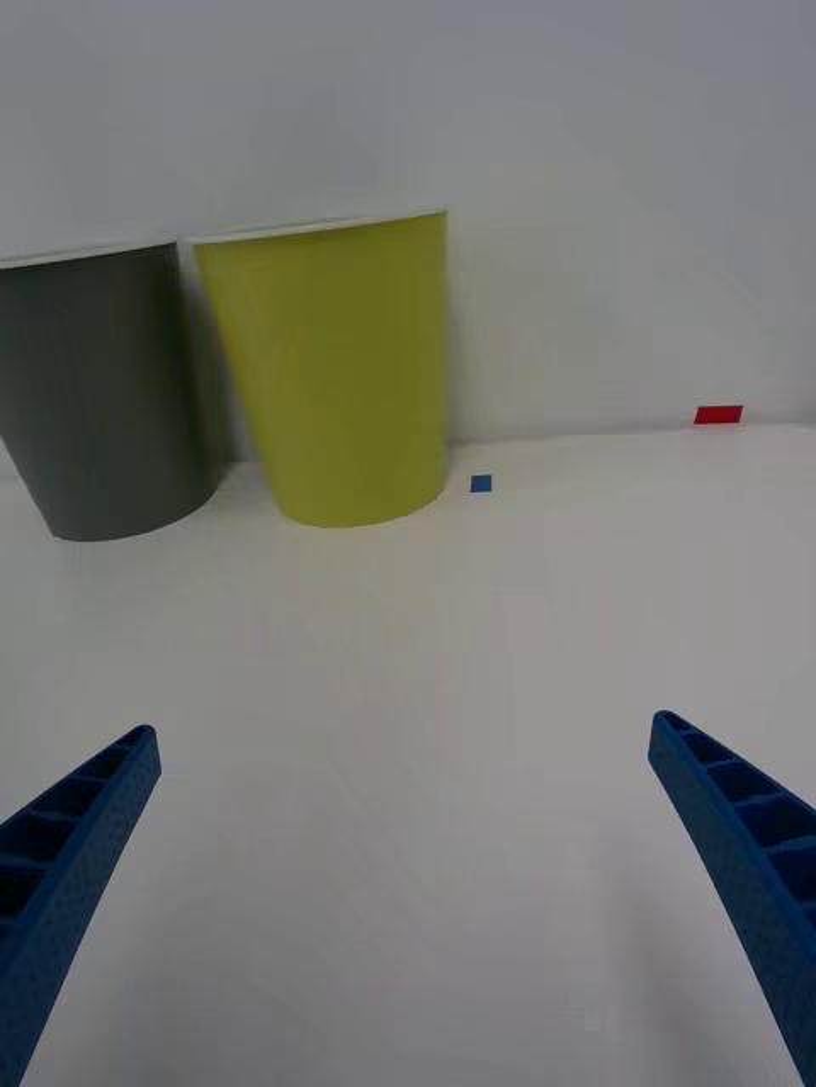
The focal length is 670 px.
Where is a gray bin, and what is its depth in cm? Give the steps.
Pixel: (106, 393)
Opposite edges: (73, 253), (122, 536)
Size in pixels = √((122 − 73)² + (536 − 253)²) = 287 px
Physical size ≈ 23.3 cm
Depth = focal length × physical size ÷ size in pixels = 670 × 23.3 ÷ 287 = 54.4 cm
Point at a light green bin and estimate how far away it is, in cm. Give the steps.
Pixel: (340, 366)
Opposite edges: (320, 225), (353, 526)
Size in pixels = √((353 − 320)² + (526 − 225)²) = 303 px
Physical size ≈ 23.0 cm
Depth = focal length × physical size ÷ size in pixels = 670 × 23.0 ÷ 303 = 50.9 cm
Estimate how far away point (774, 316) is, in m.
0.619
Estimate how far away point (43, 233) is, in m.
0.613
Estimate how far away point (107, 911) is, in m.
0.271
